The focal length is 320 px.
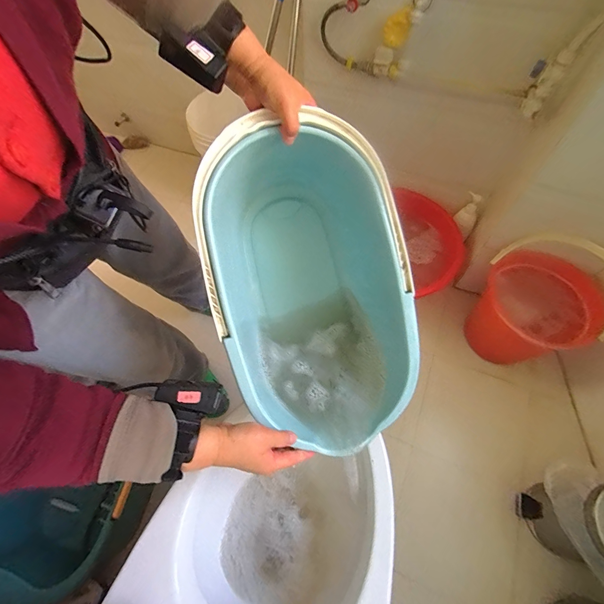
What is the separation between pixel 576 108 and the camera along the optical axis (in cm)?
71.2

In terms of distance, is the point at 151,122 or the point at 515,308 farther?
the point at 151,122

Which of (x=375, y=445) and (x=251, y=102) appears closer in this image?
(x=251, y=102)

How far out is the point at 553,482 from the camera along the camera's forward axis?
0.723m

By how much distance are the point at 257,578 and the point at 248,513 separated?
0.338 ft

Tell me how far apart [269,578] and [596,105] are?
1150mm

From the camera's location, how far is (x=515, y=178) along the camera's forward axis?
3.099ft

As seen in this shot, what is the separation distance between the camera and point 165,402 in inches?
14.05

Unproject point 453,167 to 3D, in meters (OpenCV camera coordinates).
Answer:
(0.507, -0.451, 1.059)

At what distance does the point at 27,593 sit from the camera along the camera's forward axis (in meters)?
0.620

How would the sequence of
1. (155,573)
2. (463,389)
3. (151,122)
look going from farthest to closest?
(151,122) → (463,389) → (155,573)

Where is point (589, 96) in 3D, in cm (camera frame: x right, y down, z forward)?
(61.2, -43.7, 67.6)

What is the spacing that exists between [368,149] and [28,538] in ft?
3.685

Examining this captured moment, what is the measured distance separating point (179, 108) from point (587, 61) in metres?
1.367

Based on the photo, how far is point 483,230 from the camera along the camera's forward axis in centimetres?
109.1

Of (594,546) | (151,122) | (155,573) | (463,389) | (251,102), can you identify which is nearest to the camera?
(251,102)

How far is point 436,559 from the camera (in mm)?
860

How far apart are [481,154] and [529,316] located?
1.689 ft

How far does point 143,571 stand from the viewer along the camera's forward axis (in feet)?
1.549

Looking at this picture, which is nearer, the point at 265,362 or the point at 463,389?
the point at 265,362

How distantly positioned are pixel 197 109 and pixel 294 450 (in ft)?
3.543

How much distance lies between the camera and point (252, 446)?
36.5cm

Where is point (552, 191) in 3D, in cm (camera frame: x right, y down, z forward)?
(64.5, -28.3, 81.5)
